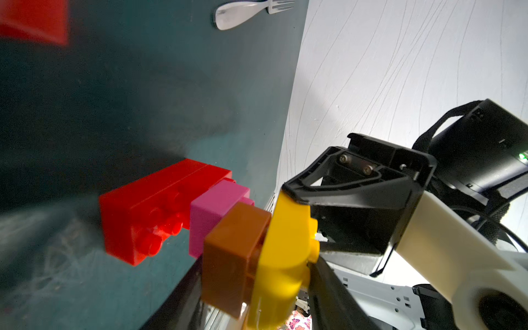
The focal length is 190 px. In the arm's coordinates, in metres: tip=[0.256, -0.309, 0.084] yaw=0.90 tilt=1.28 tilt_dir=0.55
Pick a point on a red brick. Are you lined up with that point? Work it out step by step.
Red brick: pixel (148, 214)
Spot straight below the gripper: (195, 239)
Offset right in the picture ≈ -0.003 m
Offset up in the picture ≈ 0.021 m
Picture right, in the arm's axes = (cos(yaw), sin(yaw)) = (cos(0.90), sin(0.90)) = (0.622, 0.783)
Picture up, in the arm's axes = (-sin(yaw), cos(yaw)) = (-0.783, 0.622)
Move = offset right * picture right + offset up * picture up = -0.003 * (0.622, 0.783) + 0.021 * (-0.783, 0.622) = (-0.018, 0.011) m
Goal = tip + move = (0.256, -0.309) + (-0.018, 0.011) = (0.238, -0.298) m
Length of the move = sqrt((-0.018)^2 + 0.011^2) = 0.021 m
Lined up (within 0.02 m)? 0.021 >= 0.02, so no
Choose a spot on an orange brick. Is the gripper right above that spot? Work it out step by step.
Orange brick: pixel (234, 251)
Spot straight below the gripper: (195, 239)
Offset right in the picture ≈ -0.007 m (measured in the arm's xy plane; from this camera angle, the point appears right of the landing spot)
Offset up in the picture ≈ 0.030 m (measured in the arm's xy plane; from this camera angle, the point appears below the landing spot)
Picture right, in the arm's axes = (cos(yaw), sin(yaw)) = (cos(0.90), sin(0.90)) = (0.622, 0.783)
Picture up, in the arm's axes = (-sin(yaw), cos(yaw)) = (-0.783, 0.622)
Move = offset right * picture right + offset up * picture up = -0.007 * (0.622, 0.783) + 0.030 * (-0.783, 0.622) = (-0.028, 0.013) m
Goal = tip + move = (0.256, -0.309) + (-0.028, 0.013) = (0.228, -0.296) m
Length of the move = sqrt((-0.028)^2 + 0.013^2) = 0.031 m
Lined up (within 0.02 m)? 0.031 >= 0.02, so no
